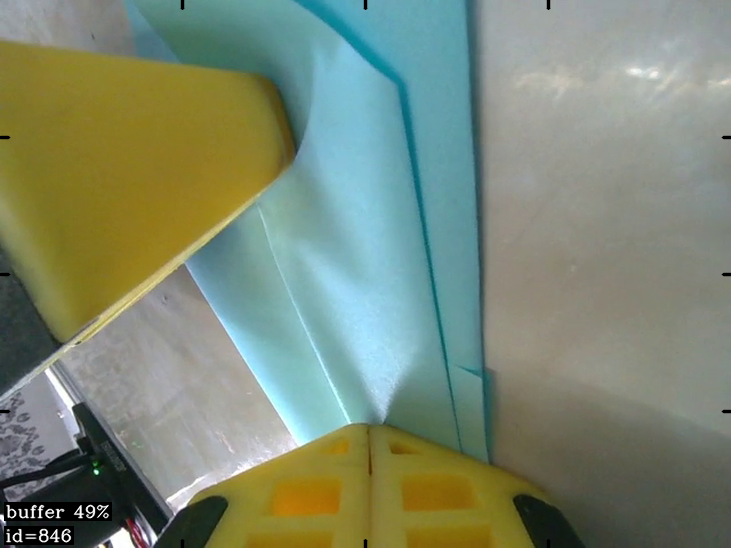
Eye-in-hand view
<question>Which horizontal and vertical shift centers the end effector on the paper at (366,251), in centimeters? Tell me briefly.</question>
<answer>Needs 0.1 centimeters left and 4.4 centimeters up to point at the paper at (366,251).</answer>
